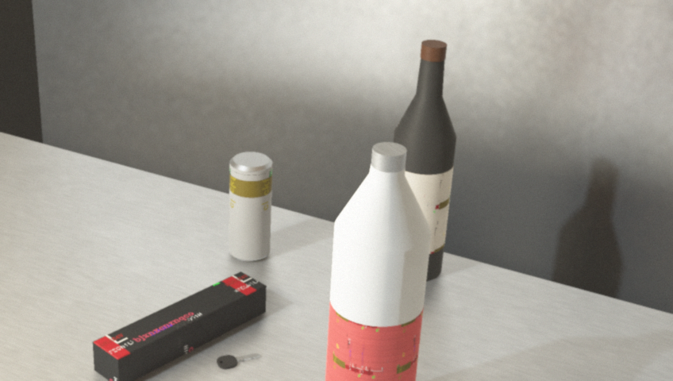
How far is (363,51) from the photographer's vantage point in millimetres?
1623

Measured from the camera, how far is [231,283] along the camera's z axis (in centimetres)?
122.3

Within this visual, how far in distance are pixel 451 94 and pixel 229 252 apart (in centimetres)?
44.9

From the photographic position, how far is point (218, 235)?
1403 millimetres

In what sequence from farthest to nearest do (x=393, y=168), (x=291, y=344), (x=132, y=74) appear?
(x=132, y=74), (x=291, y=344), (x=393, y=168)

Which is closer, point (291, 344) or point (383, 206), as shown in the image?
point (383, 206)

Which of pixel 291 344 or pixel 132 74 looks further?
pixel 132 74

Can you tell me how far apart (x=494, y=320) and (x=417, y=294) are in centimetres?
32.6

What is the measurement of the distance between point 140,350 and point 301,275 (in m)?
0.281

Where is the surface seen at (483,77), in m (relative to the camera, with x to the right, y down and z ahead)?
(0.218, -0.167, 1.552)

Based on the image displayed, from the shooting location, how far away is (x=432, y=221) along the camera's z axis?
1.287m

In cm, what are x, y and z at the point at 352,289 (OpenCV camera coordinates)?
(1.5, 8.8, 94.1)

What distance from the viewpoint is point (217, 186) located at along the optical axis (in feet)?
6.063

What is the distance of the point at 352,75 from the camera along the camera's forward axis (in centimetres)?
164.6

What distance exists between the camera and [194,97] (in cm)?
179.6

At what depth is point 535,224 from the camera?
160.9cm

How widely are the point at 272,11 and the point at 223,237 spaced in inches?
17.31
